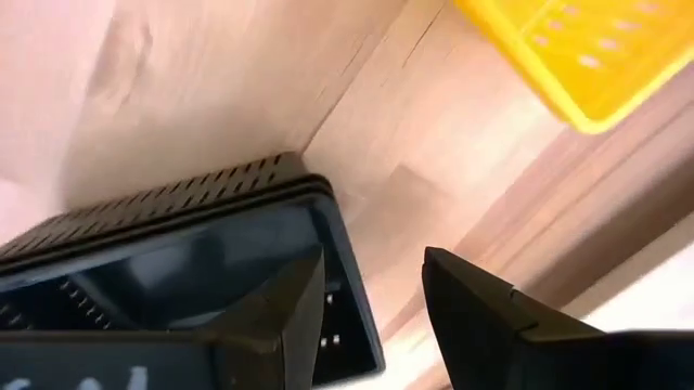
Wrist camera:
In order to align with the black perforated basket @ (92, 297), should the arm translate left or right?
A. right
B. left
B
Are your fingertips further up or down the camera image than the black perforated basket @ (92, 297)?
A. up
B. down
A
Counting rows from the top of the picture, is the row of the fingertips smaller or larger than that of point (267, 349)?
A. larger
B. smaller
B
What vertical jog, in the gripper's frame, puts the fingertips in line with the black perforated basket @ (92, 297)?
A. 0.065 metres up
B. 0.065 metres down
B
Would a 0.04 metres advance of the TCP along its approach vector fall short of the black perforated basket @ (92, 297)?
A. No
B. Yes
B
